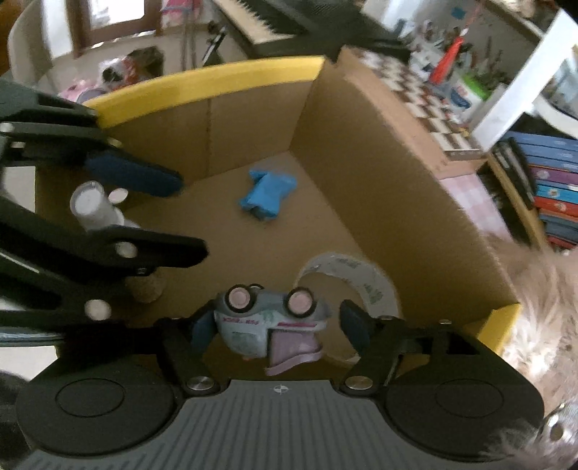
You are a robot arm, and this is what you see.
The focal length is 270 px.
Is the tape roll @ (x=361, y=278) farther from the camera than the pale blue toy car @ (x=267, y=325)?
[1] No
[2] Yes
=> 2
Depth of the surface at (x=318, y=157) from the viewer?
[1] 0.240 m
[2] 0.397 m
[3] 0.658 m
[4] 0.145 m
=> 1
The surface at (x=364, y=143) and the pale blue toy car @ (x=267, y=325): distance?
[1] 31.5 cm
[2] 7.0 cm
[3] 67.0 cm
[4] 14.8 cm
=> 4
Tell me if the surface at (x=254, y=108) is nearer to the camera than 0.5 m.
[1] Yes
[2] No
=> 1
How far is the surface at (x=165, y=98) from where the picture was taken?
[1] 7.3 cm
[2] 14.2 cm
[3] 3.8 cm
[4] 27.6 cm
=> 2
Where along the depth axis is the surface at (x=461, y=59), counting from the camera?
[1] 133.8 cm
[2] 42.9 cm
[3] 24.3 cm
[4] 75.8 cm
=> 2
